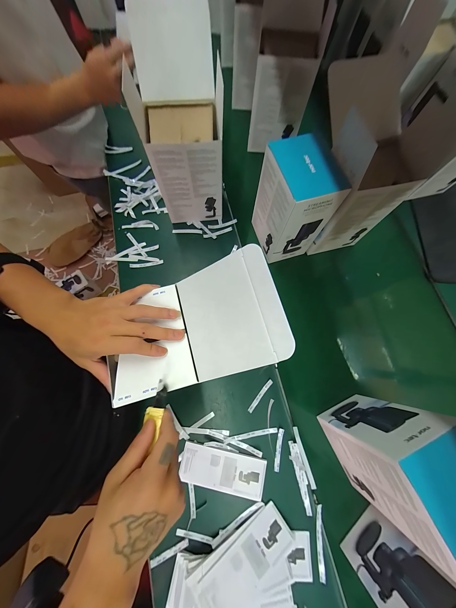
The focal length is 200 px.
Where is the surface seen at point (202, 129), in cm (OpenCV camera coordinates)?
(-5.4, -36.5, 42.5)

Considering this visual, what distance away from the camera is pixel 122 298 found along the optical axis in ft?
0.921

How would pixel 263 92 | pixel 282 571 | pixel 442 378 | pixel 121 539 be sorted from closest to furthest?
pixel 121 539, pixel 282 571, pixel 263 92, pixel 442 378

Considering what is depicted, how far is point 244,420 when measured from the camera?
0.466 m

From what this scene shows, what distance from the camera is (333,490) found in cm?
51.3

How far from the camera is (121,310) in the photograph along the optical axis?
26.4 centimetres

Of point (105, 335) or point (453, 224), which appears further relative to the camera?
point (453, 224)

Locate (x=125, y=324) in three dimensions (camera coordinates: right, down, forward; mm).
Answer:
(-130, 26, 258)

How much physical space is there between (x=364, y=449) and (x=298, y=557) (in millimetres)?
290

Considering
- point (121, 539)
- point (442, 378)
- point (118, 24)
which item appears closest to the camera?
point (121, 539)

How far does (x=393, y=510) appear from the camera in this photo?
1.030 feet

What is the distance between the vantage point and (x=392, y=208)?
1.462ft

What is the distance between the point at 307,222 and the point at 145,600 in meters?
1.071

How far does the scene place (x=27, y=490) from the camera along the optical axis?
0.692ft

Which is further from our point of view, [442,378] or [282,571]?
[442,378]

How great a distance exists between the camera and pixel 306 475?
0.438 metres

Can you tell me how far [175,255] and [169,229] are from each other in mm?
84

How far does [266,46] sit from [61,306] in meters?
0.720

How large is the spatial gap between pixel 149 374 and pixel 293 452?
37.9cm

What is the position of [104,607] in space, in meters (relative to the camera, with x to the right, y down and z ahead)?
(-0.101, 0.248, 0.166)

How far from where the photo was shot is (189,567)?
37.6 centimetres

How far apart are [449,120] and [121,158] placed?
0.893 meters

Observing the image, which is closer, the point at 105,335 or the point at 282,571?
the point at 105,335
